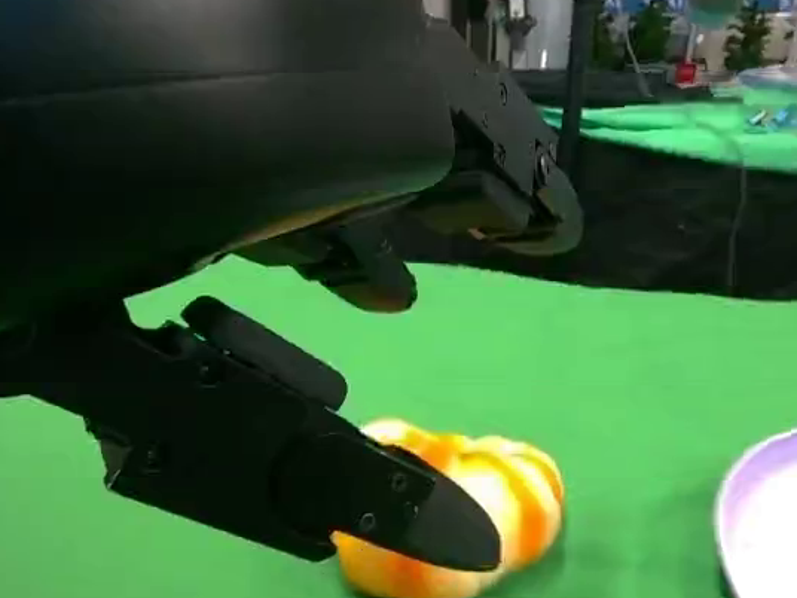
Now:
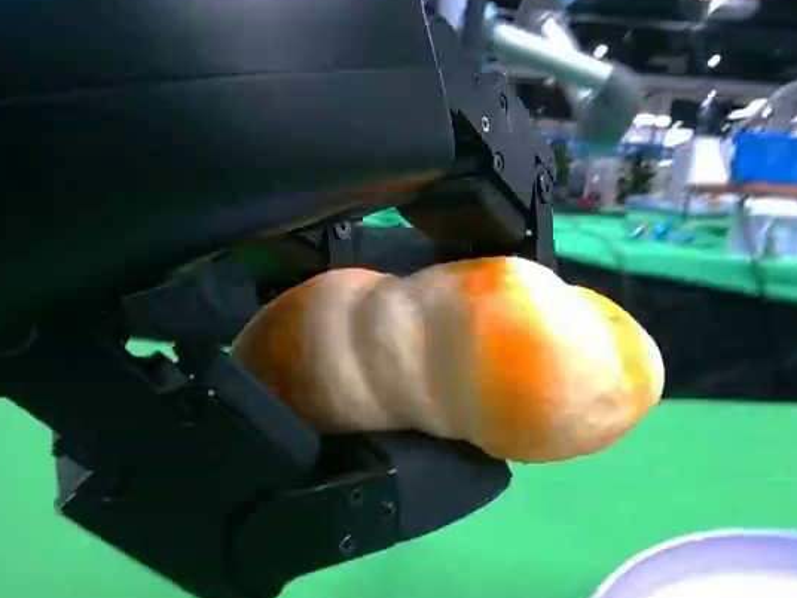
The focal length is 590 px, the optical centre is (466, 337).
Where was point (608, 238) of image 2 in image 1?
[725, 131]
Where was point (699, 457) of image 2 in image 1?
out of view
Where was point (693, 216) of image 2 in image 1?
out of view
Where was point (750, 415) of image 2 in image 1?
out of view
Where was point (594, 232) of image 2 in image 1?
[708, 124]
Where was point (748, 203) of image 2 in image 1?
out of view
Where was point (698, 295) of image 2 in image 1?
out of view
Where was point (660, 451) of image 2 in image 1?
[778, 352]
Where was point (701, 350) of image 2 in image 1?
out of view
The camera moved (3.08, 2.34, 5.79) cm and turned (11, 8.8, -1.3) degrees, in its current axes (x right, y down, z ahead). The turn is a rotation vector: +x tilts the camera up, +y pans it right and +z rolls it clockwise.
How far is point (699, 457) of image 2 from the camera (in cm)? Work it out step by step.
Same point in image 1: out of view, so can't triangulate
Depth ≈ 38.8 cm
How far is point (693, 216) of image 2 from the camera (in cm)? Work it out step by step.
Same point in image 1: out of view, so can't triangulate
Depth ≈ 120.7 cm
